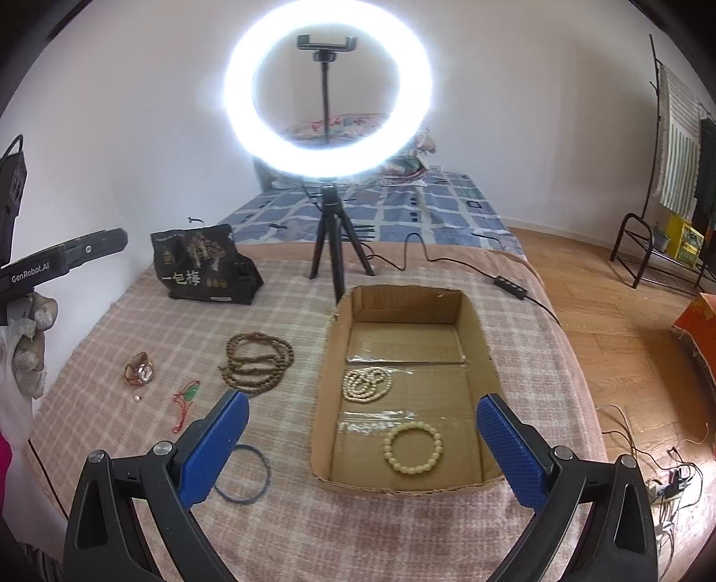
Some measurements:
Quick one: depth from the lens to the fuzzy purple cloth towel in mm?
I can't spot any fuzzy purple cloth towel.
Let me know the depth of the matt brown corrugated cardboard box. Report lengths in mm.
399 millimetres
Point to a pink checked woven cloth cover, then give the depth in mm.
(179, 327), 428 millimetres
